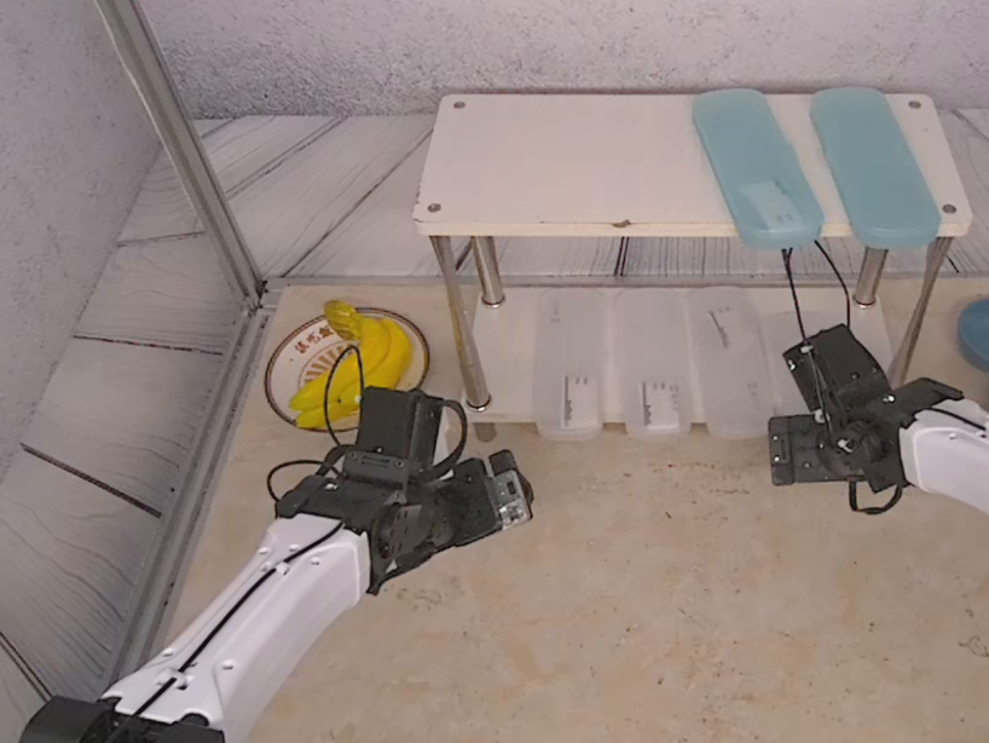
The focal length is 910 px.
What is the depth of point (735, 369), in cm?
105.9
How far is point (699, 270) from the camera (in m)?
1.27
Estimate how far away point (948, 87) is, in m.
1.06
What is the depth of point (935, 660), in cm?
90.8
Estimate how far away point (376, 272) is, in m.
1.27
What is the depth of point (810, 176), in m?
0.85
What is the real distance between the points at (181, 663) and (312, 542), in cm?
11.5
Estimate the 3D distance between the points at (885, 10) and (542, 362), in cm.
54.3
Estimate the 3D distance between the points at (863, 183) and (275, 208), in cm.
76.6
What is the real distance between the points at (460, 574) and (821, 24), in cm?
70.9
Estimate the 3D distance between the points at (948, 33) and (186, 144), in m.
0.89
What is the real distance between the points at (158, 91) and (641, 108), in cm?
55.1
